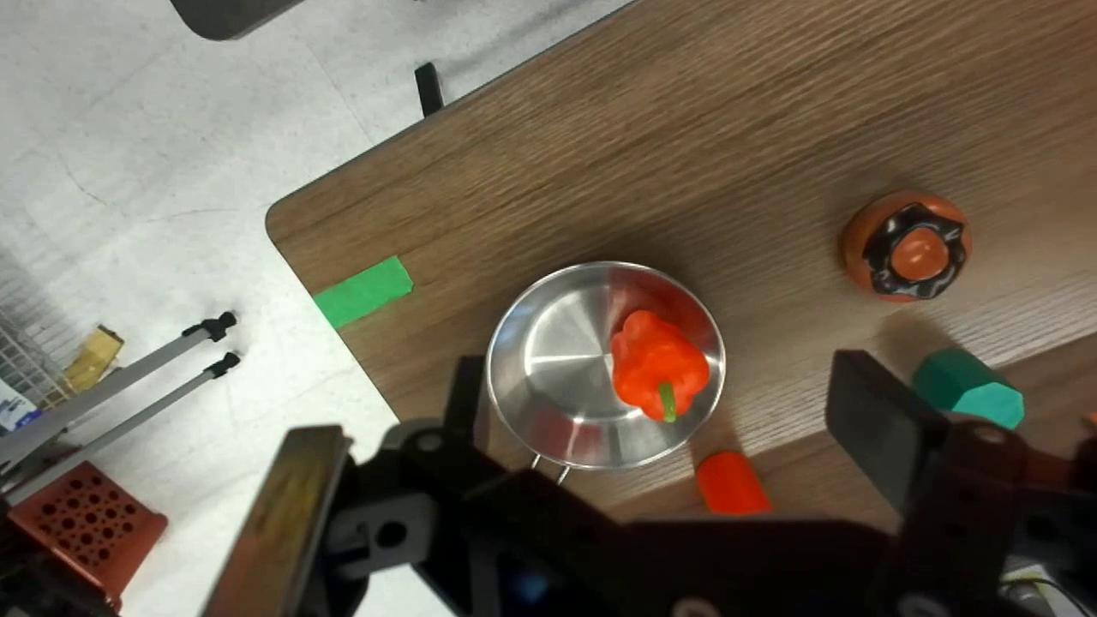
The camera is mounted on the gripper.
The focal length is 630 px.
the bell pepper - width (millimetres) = 57
